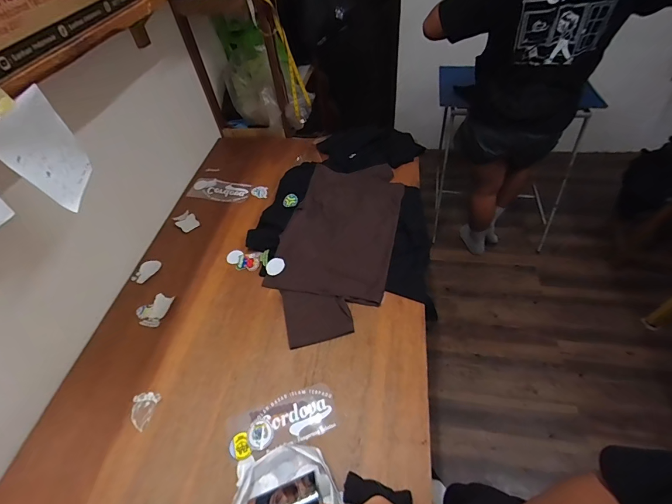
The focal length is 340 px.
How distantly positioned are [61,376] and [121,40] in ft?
3.140

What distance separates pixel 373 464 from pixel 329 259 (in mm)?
532

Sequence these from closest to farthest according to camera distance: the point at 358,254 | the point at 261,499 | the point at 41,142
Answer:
the point at 41,142 < the point at 261,499 < the point at 358,254

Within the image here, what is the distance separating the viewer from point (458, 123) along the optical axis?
1.574 meters

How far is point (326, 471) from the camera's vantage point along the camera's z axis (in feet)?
2.198

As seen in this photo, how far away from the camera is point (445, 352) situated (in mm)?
1670

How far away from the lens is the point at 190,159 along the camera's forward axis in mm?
1375

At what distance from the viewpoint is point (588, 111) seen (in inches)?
59.94

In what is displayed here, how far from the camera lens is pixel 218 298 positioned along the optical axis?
1.001 metres

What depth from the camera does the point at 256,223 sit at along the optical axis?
1170 mm

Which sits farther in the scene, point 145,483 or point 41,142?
point 145,483

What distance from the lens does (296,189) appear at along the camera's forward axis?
1.236 metres

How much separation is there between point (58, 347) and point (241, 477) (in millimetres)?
587

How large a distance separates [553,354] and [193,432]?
164.5 centimetres

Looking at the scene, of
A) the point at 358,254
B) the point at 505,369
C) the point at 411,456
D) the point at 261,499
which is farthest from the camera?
the point at 505,369

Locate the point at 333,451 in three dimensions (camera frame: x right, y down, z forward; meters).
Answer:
(-0.005, 0.419, 0.724)

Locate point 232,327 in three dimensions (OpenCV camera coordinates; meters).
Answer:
(-0.282, 0.205, 0.937)

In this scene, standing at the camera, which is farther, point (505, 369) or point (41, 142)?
point (505, 369)

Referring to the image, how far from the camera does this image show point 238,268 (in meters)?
1.059

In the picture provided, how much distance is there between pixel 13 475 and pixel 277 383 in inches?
23.10

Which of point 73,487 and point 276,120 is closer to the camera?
point 73,487

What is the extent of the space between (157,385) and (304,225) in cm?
59.6

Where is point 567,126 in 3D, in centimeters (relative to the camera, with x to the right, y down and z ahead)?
(100.0, -54.1, 148.6)
